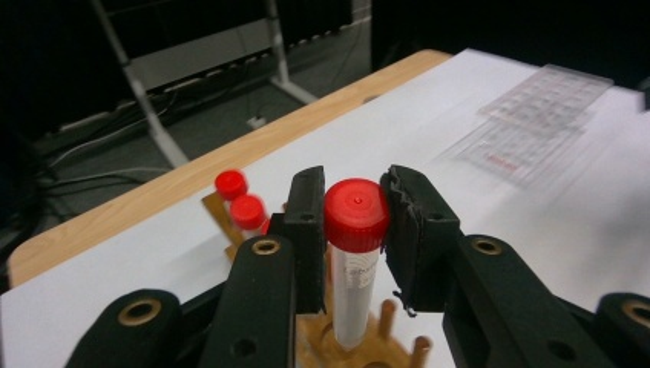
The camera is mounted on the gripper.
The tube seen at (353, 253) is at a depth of 9.3 centimeters.
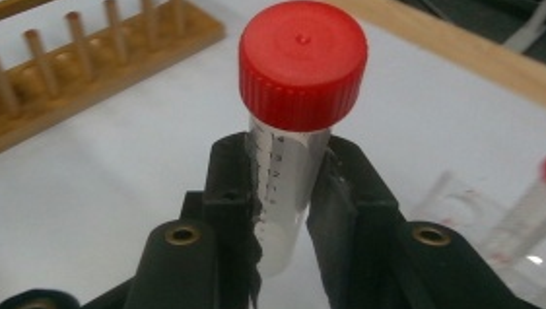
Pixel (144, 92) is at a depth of 34.3 centimeters.
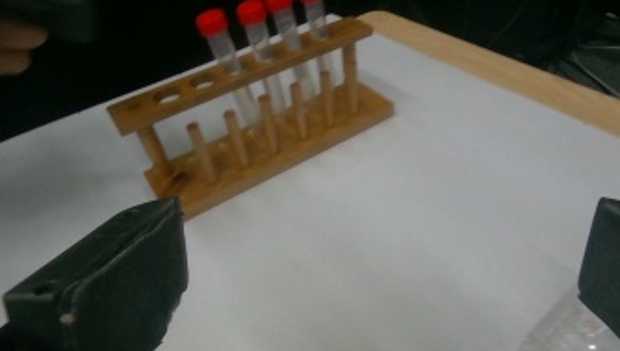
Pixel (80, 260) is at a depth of 6.4 centimeters.
